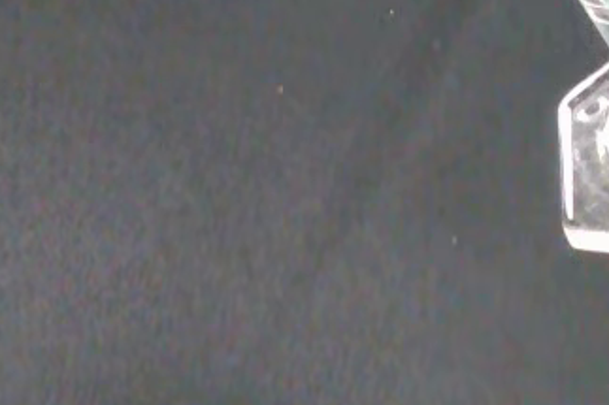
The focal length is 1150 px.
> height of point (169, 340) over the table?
Roughly 0.0 centimetres.
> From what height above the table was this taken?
Roughly 28.1 centimetres.
